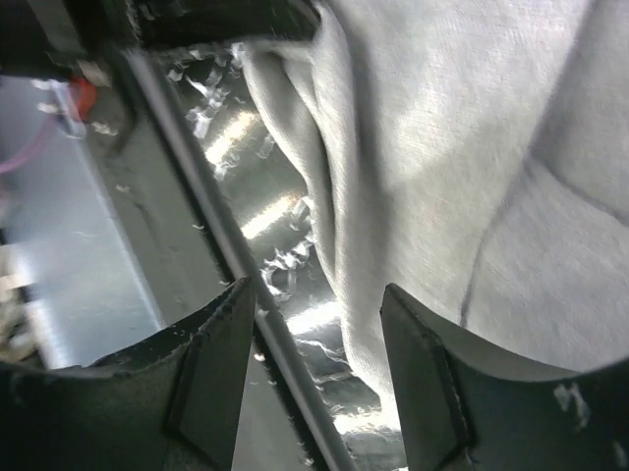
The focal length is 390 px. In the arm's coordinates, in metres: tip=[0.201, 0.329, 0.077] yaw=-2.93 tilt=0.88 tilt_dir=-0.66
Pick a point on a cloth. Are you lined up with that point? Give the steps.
Cloth: at (453, 131)
Where the gripper would land, going straight down: (378, 259)
Gap right in the image ≈ 0.032 m
Gap up in the image ≈ 0.059 m
Image right, in the arm's axes = (cos(yaw), sin(yaw)) = (cos(-2.93), sin(-2.93)) = (-0.978, -0.210)
Image up, in the arm's axes = (-sin(yaw), cos(yaw)) = (0.210, -0.978)
Move = gap right × image right + gap up × image up = 0.032 × (-0.978, -0.210) + 0.059 × (0.210, -0.978) = (-0.019, -0.064) m
Target = tip + move = (0.201, 0.329) + (-0.019, -0.064) = (0.182, 0.265) m
Distance to move = √((-0.019)² + (-0.064)²) = 0.067 m
Lined up (within 0.02 m)? 0.067 ≥ 0.02, so no
